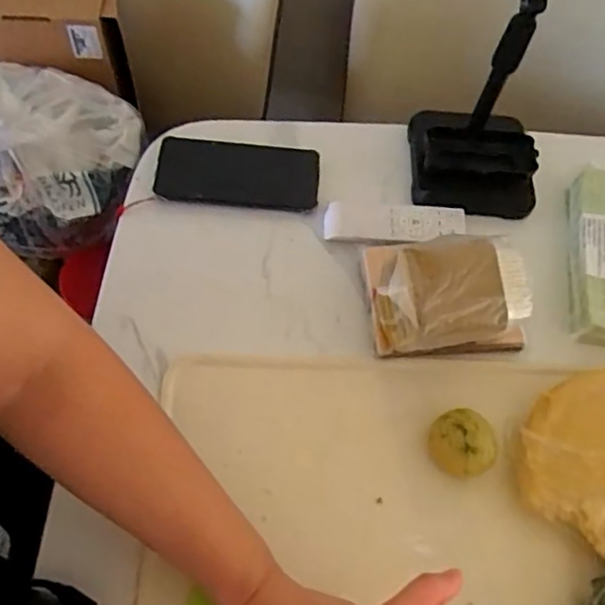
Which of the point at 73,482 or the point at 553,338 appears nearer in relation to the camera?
the point at 73,482

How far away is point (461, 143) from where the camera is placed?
0.627 metres

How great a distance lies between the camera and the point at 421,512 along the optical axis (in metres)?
0.484

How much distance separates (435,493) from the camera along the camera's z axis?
19.38 inches

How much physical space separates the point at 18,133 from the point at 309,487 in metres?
0.437

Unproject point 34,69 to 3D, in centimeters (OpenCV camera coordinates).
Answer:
(-28.6, -24.9, 63.9)

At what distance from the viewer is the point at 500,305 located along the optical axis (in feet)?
1.545

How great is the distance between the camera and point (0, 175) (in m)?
0.590

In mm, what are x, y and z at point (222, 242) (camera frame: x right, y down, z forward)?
(-77, -58, 583)

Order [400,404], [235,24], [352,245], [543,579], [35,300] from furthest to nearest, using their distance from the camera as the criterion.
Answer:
1. [235,24]
2. [352,245]
3. [400,404]
4. [543,579]
5. [35,300]

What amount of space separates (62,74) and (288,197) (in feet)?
0.937

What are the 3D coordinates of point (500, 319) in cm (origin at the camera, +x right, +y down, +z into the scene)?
(15.4, 1.3, 47.6)

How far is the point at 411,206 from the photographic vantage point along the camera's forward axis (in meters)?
0.595

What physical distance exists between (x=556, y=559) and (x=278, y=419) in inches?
9.31

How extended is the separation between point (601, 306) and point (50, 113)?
22.62 inches

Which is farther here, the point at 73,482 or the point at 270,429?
the point at 270,429

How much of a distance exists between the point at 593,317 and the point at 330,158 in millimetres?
292

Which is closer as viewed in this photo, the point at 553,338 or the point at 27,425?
the point at 27,425

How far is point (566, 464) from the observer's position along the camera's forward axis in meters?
0.478

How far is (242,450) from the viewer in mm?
501

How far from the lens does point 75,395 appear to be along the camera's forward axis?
1.244 ft

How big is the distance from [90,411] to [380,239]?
314mm

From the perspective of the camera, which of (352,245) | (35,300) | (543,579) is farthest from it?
(352,245)
